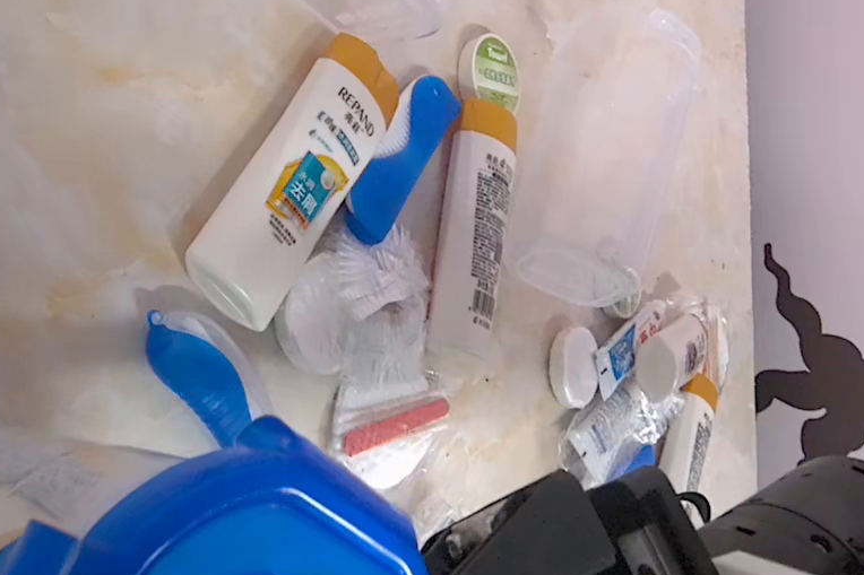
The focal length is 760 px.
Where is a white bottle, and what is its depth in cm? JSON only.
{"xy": [248, 253], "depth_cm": 26.6}
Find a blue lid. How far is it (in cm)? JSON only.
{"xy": [256, 549], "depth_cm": 11.3}
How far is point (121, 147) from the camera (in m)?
0.257
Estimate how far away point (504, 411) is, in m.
0.416
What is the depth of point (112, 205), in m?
0.254
